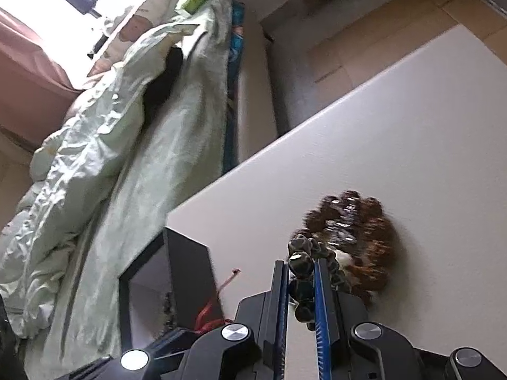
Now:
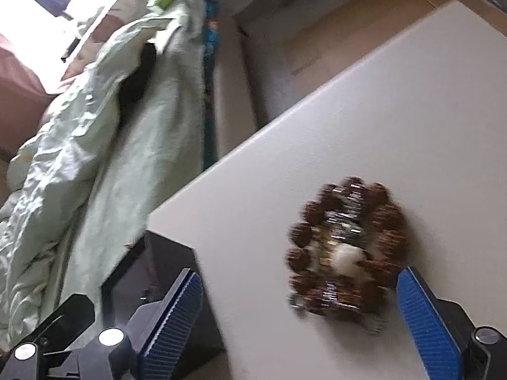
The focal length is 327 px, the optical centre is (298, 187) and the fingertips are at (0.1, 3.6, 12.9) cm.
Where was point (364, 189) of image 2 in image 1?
[358, 202]
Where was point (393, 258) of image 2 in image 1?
[378, 265]
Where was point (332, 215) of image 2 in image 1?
[330, 224]
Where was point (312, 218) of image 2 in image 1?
[313, 225]
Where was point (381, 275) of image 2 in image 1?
[366, 280]
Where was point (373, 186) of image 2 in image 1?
[367, 200]
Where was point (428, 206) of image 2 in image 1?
[414, 221]
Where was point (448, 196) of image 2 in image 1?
[434, 212]
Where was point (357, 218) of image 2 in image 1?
[350, 227]
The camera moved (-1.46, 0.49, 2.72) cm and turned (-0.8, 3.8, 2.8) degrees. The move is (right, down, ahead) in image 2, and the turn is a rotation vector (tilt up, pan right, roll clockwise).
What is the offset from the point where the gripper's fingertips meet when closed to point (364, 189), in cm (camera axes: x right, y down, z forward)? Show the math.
In image 1: (358, 202)
Lens distortion: small
With the camera's turn undone = (358, 202) rotated by (0.8, -3.8, -2.8) degrees = (336, 195)
Shift in x = 336 - 364 = -28 px
Pixels from centre = 336 - 298 = 38 px
Depth = (focal length × move right - pixels from centre × move ahead) / shift = (327 × (-1.46) - 38 × 2.72) / (-28) = (-477.42 - 103.36) / (-28) = -580.78 / (-28) = 20.7 cm
Right of the camera = (x - centre x) × depth / focal length = (364 - 298) × 20.7 / 327 = 4.2 cm
Down from the camera = (y - centre y) × depth / focal length = (189 - 187) × 20.7 / 327 = 0.1 cm
Offset = (right, down, depth) - fingertips = (4.2, 0.1, 20.7) - (0.1, 3.6, 12.9) = (4.1, -3.5, 7.8) cm
Between the fingers? no
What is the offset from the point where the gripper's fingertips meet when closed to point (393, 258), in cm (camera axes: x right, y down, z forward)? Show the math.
In image 1: (378, 265)
Lens distortion: small
With the camera's turn undone = (378, 265) rotated by (0.8, -3.8, -2.8) degrees = (359, 256)
Shift in x = 359 - 393 = -34 px
Pixels from centre = 359 - 298 = 61 px
Depth = (focal length × move right - pixels from centre × move ahead) / shift = (327 × (-1.46) - 61 × 2.72) / (-34) = (-477.42 - 165.92) / (-34) = -643.34 / (-34) = 18.9 cm
Right of the camera ≈ 5.7 cm
Down from the camera ≈ 4.3 cm
Offset = (right, down, depth) - fingertips = (5.7, 4.3, 18.9) - (0.1, 3.6, 12.9) = (5.6, 0.7, 6.0) cm
Between the fingers? no
